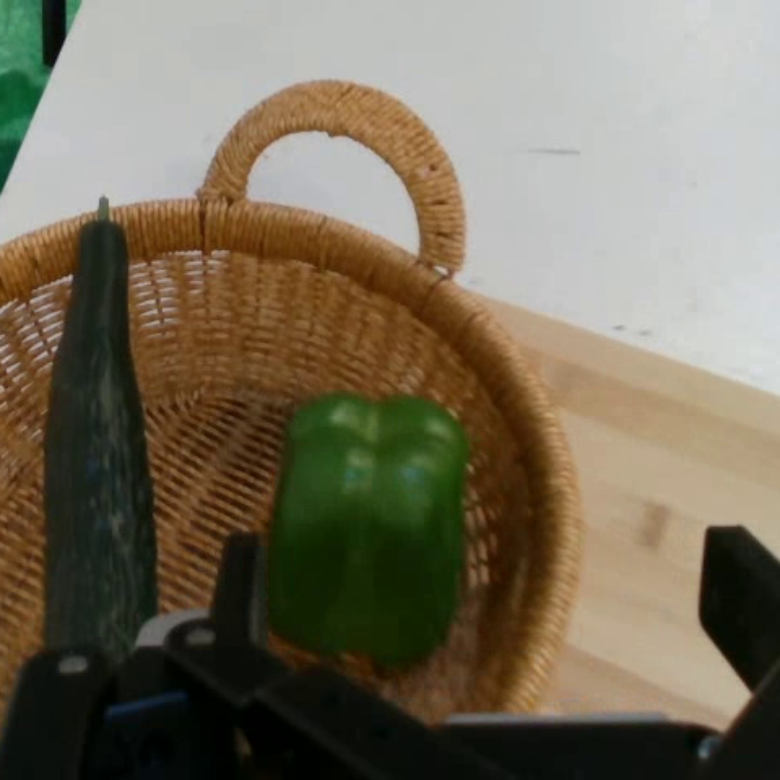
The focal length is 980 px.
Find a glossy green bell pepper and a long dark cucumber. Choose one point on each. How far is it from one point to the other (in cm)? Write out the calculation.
Glossy green bell pepper: at (368, 515), depth ≈ 30.1 cm
Long dark cucumber: at (101, 540), depth ≈ 30.0 cm
Gap across the image ≈ 8.2 cm
Depth gap = 30.1 − 30.0 = 0.1 cm
Distance = √(gap across the image² + depth gap²) = √(8.2² + 0.1²) = 8.2 cm
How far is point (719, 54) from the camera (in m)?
0.547
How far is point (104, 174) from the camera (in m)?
0.536
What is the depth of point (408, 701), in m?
0.342
